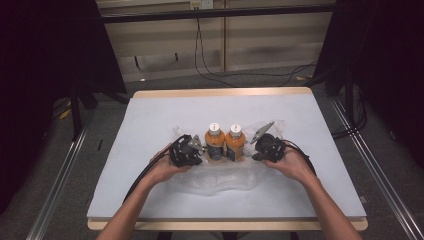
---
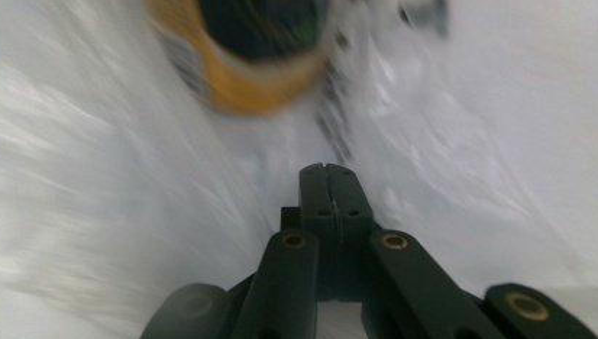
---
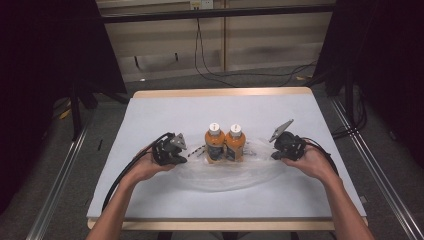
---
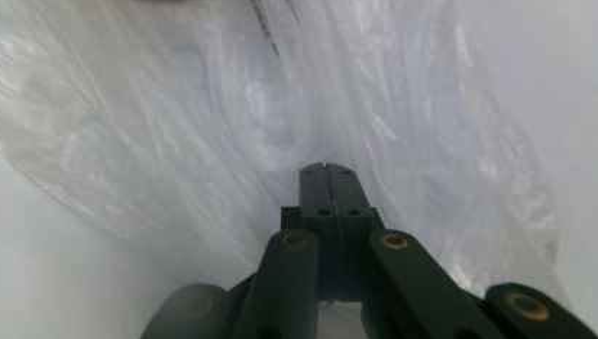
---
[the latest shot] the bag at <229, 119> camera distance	12.8 centimetres
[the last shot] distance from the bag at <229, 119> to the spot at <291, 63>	3.7 centimetres
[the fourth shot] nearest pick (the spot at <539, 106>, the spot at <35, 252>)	the spot at <35, 252>
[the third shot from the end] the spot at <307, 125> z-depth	13.7 centimetres
